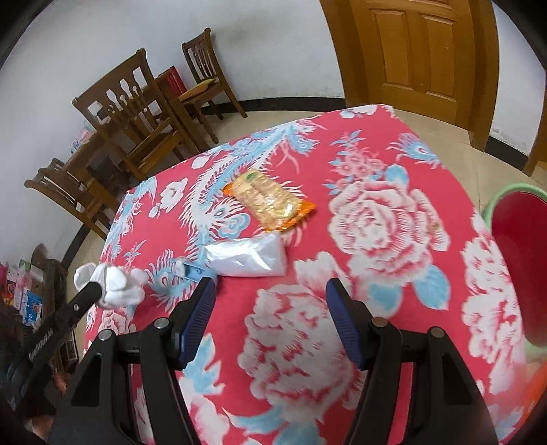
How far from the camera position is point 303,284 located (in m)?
0.168

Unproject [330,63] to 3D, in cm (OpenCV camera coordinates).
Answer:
(36.4, -101.3, 98.0)

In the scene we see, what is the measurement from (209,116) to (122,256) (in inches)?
86.54

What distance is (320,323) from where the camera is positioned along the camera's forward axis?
14.5 cm

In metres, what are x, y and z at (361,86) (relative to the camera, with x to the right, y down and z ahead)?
(0.599, -0.938, 1.077)

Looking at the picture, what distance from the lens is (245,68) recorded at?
4.311 feet

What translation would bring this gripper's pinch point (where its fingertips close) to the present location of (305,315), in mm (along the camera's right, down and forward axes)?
(25, 33, 24)

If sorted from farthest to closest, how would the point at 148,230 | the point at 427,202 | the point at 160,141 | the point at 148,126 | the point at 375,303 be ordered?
the point at 160,141 > the point at 148,126 > the point at 148,230 > the point at 427,202 > the point at 375,303

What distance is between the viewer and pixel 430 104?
90.0 cm

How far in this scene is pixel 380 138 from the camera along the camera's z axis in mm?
238

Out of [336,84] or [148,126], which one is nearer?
[148,126]

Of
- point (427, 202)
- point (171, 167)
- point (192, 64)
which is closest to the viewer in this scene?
point (427, 202)

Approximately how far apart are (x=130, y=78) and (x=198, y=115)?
0.765 m

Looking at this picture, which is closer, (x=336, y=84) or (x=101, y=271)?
(x=101, y=271)

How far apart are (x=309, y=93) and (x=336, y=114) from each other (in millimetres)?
1252

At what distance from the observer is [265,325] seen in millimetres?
158

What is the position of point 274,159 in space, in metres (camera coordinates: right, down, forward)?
(0.003, -0.093, 0.277)

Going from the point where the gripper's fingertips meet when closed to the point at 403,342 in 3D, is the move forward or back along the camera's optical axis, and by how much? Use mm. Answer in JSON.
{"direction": "back", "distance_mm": 67}

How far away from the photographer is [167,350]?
0.062 metres

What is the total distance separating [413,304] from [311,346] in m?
0.085

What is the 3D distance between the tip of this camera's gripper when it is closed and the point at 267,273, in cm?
4.2

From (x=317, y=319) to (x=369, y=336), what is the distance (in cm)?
8.5

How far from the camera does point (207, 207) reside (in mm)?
264

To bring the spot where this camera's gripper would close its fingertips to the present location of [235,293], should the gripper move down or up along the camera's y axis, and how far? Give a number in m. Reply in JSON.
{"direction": "down", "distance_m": 0.025}

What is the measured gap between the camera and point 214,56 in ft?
3.962

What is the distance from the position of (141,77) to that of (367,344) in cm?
124.3

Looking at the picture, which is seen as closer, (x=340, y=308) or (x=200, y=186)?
(x=340, y=308)
